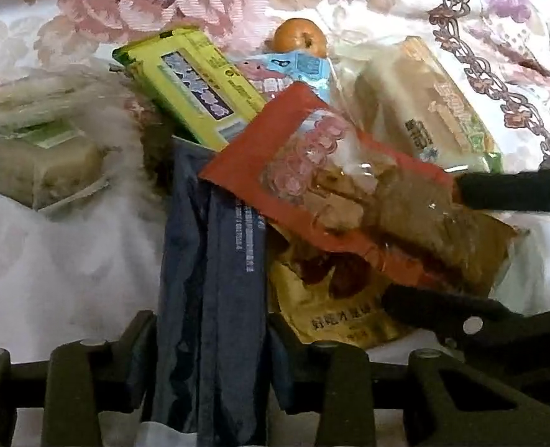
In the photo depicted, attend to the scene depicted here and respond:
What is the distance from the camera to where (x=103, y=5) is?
0.26 m

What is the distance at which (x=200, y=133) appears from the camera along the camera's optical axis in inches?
8.41

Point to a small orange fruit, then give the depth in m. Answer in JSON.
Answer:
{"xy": [299, 33], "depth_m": 0.273}

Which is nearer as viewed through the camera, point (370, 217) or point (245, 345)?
point (245, 345)

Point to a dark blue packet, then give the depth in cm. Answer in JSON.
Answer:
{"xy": [210, 270], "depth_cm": 14.3}

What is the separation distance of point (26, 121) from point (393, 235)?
0.502ft

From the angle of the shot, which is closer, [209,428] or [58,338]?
[209,428]

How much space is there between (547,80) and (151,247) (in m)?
0.41

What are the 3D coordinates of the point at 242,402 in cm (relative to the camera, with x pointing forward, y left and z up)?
(11.8, 0.8, -4.8)

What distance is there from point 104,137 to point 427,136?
0.487 ft

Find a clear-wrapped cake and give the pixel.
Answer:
(36, 151)

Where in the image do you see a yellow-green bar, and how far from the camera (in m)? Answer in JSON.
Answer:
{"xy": [193, 82], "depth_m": 0.227}

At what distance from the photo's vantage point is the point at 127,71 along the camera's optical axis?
0.23 metres

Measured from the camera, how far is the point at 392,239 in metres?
0.17

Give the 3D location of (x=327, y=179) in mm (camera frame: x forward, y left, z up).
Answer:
(182, -21, 17)

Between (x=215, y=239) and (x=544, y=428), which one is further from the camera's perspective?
(x=215, y=239)

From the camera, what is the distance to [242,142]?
0.608 ft

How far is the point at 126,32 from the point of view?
27.0 cm

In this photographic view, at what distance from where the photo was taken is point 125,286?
0.525 feet

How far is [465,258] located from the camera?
0.17 meters

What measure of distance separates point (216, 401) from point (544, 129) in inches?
13.28
